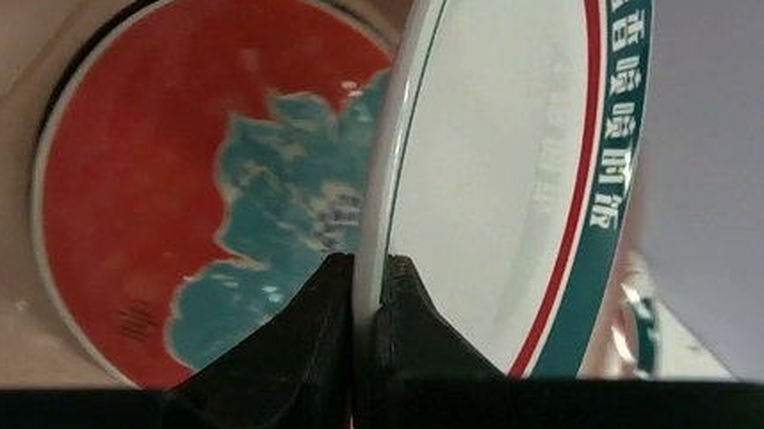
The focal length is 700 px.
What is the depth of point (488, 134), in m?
0.211
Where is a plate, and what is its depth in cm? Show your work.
Position in the image: (205, 137)
Edges: (47, 291), (363, 22)
Size in the image = √((363 − 47)² + (291 − 22)²) = 415 px
Real size ≈ 20.9 cm
Depth = focal length × real size ÷ size in the image = 700 × 20.9 ÷ 415 = 35.3 cm
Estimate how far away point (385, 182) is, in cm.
11.0
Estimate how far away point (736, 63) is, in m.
0.336
